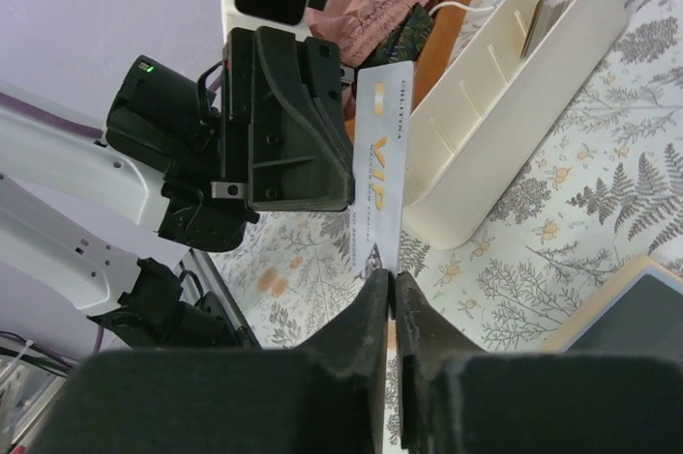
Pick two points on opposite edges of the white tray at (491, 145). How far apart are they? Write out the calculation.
Real size ≈ 12.3 cm
Edges: (451, 65), (545, 135)
Size in pixels = √((545 − 451)² + (135 − 65)²) = 117 px
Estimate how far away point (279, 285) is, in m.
0.549
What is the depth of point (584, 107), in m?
0.407
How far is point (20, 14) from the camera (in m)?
0.577
